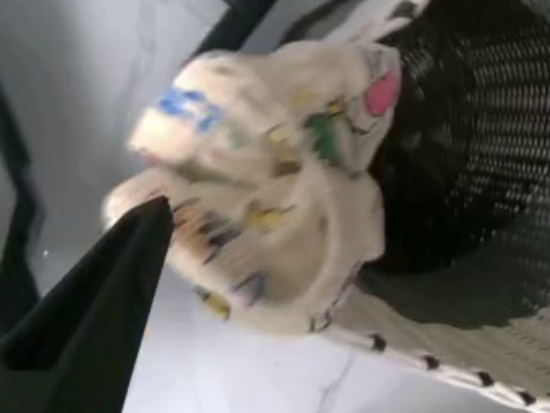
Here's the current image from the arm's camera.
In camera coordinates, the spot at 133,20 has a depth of 24 inches.
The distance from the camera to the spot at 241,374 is 29 inches.
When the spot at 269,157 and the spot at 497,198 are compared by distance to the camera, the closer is the spot at 269,157.
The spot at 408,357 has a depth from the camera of 10 inches.
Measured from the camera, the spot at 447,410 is 33 inches away.
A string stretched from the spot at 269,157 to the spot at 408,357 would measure 5 inches.
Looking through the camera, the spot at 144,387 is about 28 inches away.
